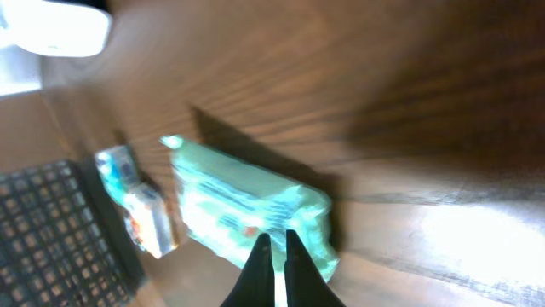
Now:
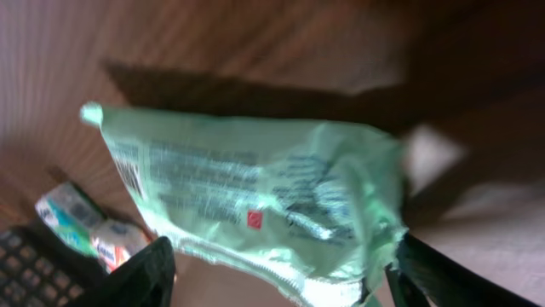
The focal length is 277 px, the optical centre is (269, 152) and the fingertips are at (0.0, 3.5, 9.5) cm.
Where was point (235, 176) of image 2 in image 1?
[243, 204]
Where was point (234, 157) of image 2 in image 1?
[245, 192]
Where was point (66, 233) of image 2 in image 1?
[112, 182]
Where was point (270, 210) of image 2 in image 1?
[258, 228]
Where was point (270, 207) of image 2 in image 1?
[258, 227]
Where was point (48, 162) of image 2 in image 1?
[117, 126]
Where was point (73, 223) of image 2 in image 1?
[119, 176]
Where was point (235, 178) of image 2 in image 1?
[243, 205]
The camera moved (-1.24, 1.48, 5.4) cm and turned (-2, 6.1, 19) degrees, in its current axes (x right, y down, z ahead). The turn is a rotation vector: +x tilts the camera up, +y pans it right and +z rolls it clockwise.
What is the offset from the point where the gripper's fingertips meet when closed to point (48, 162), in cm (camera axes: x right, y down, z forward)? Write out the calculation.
In image 1: (117, 126)
Lens distortion: small
Corrected for the turn = (117, 126) rotated by (2, -6.1, -19) degrees = (75, 174)
Disparity in x = 75 - 48 = 27 px
Pixels from centre = 75 - 269 = -194 px
Depth = (focal length * move right - pixels from centre * move ahead) / disparity = (277 * (-1.24) - (-194) * 5.4) / 27 = (-343.48 - (-1047.6)) / 27 = 704.12 / 27 = 26.1 cm
Right of the camera ~ -21.1 cm
Down from the camera ~ 1.0 cm
From the fingertips = (right, down, depth) - fingertips = (-21.1, 1.0, 26.1) - (0.0, 3.5, 9.5) = (-21.1, -2.5, 16.6) cm
Between the fingers? no
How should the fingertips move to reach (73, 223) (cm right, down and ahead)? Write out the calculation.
In image 1: (119, 176)
Lens distortion: small
Corrected for the turn = (119, 176) rotated by (2, -6.1, -19) degrees = (96, 223)
Disparity in x = 96 - 73 = 23 px
Pixels from centre = 96 - 269 = -173 px
Depth = (focal length * move right - pixels from centre * move ahead) / disparity = (277 * (-1.24) - (-173) * 5.4) / 23 = (-343.48 - (-934.2)) / 23 = 590.72 / 23 = 25.7 cm
Right of the camera ~ -18.4 cm
Down from the camera ~ 6.6 cm
From the fingertips = (right, down, depth) - fingertips = (-18.4, 6.6, 25.7) - (0.0, 3.5, 9.5) = (-18.4, 3.1, 16.2) cm
Between the fingers? no
